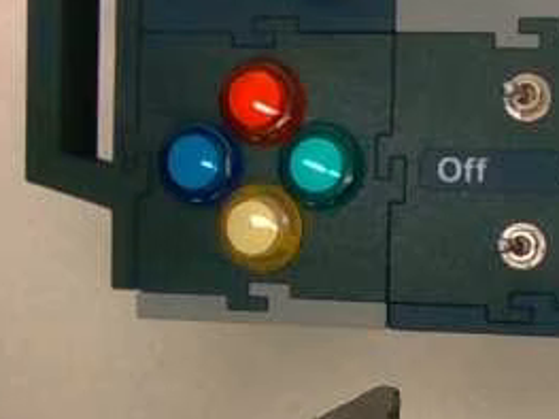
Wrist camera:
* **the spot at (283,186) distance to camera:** 349 millimetres
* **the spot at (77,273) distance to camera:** 476 millimetres
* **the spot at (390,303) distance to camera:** 337 millimetres
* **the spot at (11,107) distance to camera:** 487 millimetres
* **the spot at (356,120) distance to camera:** 340 millimetres
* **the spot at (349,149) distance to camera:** 337 millimetres
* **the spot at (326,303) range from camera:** 344 millimetres
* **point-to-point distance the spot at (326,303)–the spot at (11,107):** 221 millimetres
